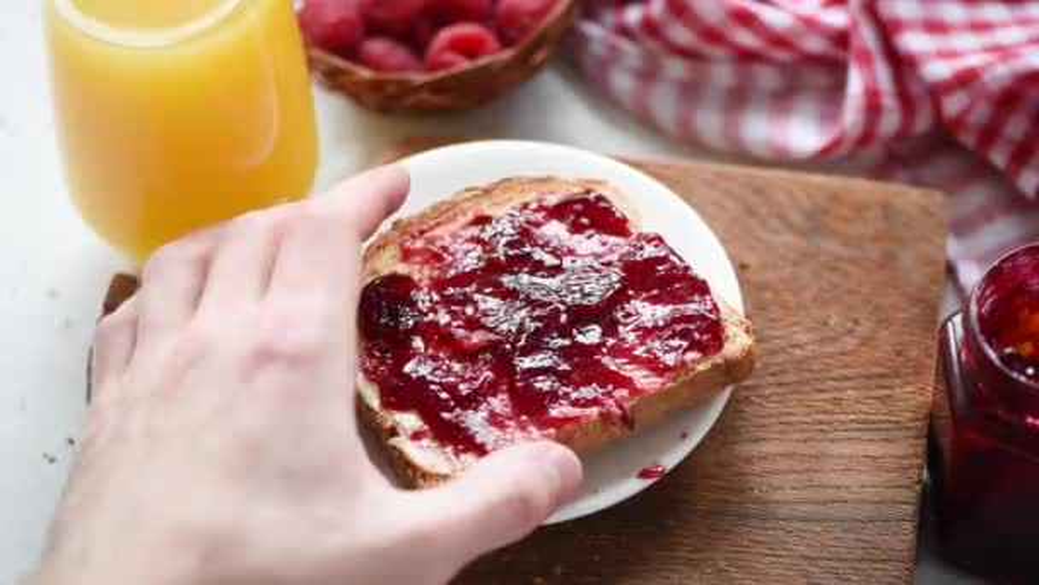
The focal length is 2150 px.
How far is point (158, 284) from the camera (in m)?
0.529
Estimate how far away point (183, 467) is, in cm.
48.3
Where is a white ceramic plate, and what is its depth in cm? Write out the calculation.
Location: (658, 219)
Endpoints: (525, 144), (682, 459)
Size in pixels = √((682 - 525)² + (459 - 144)²) = 352 px
True size ≈ 10.5 cm
Distance from the camera = focal length · true size / size in pixels = 2150 · 10.5 / 352 = 64.1 cm
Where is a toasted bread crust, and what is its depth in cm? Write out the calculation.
Location: (580, 431)
Endpoints: (364, 277), (751, 370)
Size in pixels = √((751 - 364)² + (370 - 277)²) = 398 px
True size ≈ 11.0 cm
Distance from the camera = focal length · true size / size in pixels = 2150 · 11.0 / 398 = 59.4 cm
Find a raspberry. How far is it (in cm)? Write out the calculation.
Location: (460, 45)
Endpoints: (426, 55), (494, 36)
Size in pixels = √((494 - 426)² + (55 - 36)²) = 71 px
True size ≈ 2.3 cm
Distance from the camera = focal length · true size / size in pixels = 2150 · 2.3 / 71 = 69.6 cm
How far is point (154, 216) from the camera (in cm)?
62.6
